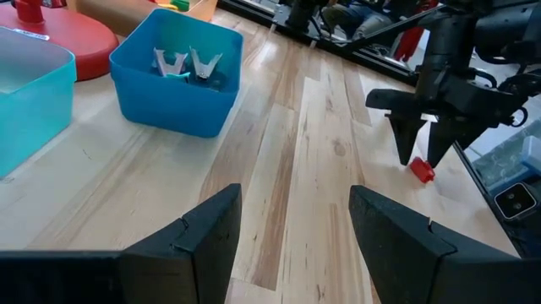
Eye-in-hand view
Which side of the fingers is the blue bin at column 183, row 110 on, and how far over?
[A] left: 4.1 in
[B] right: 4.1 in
A

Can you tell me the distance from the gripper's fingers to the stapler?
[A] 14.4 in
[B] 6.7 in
A

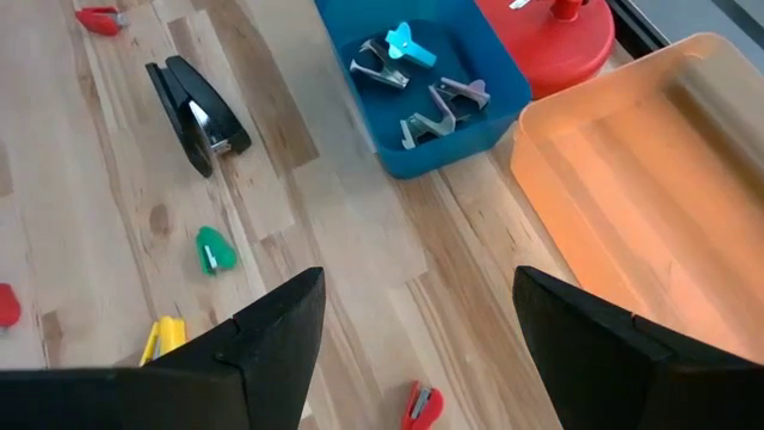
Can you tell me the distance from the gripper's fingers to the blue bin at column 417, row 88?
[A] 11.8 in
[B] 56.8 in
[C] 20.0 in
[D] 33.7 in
A

